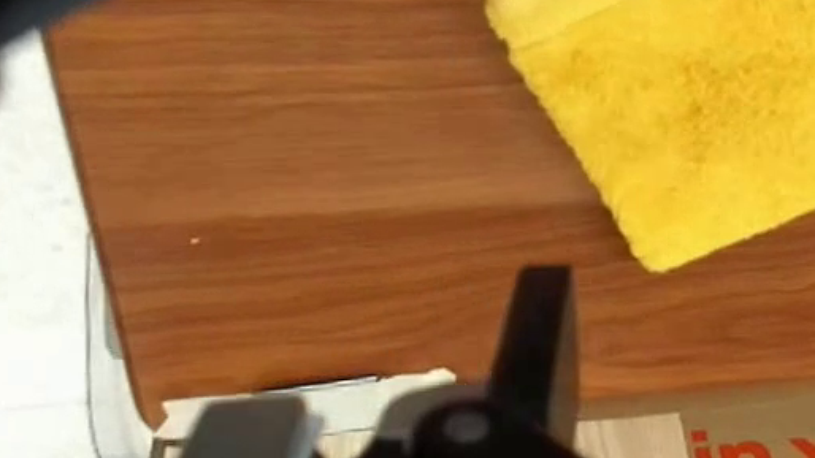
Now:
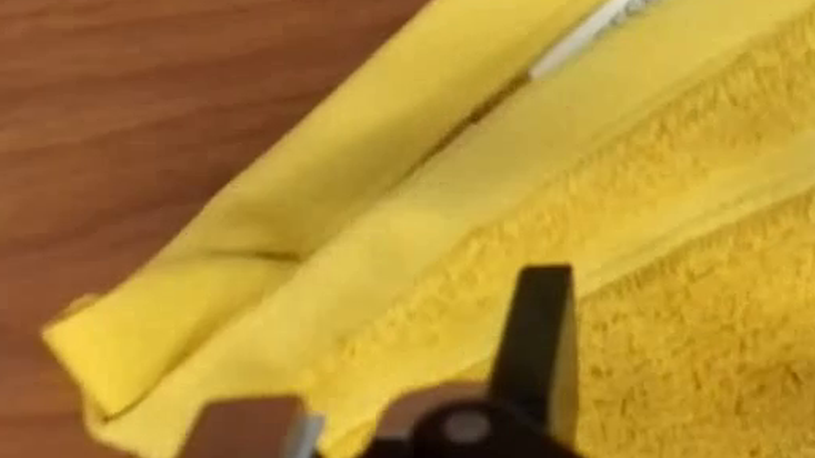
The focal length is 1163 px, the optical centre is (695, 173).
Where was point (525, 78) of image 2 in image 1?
out of view
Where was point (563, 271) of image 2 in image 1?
on the gripper
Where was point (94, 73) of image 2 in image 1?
out of view
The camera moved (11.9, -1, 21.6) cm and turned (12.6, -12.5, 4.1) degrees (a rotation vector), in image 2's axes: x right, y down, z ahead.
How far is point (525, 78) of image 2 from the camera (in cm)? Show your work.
In image 1: out of view, so can't triangulate
Estimated depth ≈ 20.3 cm
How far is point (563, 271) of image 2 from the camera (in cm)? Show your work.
In image 1: it moves with the camera, so can't triangulate
Estimated depth ≈ 15.0 cm
